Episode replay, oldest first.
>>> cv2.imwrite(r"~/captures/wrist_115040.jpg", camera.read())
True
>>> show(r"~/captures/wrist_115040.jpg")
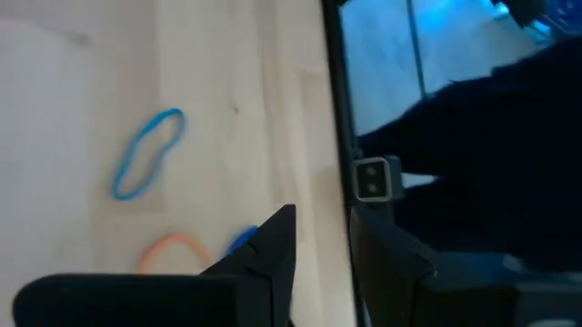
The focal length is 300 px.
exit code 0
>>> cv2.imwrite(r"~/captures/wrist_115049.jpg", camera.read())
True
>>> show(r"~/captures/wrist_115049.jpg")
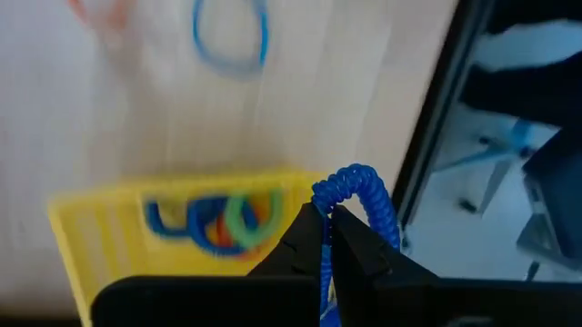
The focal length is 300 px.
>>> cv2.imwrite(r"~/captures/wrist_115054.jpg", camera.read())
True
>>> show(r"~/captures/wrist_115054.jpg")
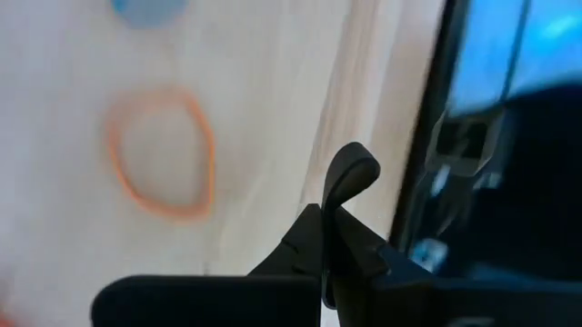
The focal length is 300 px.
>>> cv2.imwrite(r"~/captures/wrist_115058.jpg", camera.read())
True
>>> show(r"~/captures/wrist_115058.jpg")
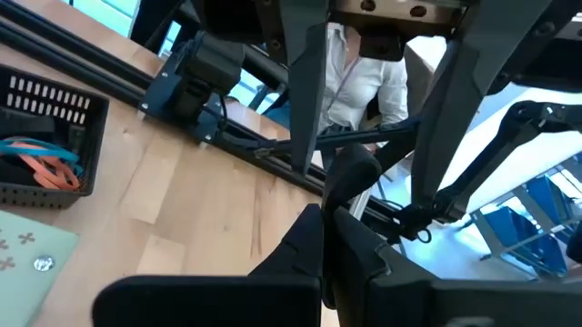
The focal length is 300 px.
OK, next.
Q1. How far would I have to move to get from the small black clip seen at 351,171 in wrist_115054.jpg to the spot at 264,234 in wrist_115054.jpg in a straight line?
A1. approx. 10.4 cm

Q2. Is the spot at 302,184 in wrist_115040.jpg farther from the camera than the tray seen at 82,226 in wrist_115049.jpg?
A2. yes

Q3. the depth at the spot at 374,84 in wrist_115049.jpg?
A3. approx. 22.5 cm

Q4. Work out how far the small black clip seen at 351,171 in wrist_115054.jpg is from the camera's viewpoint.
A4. approx. 9.4 cm

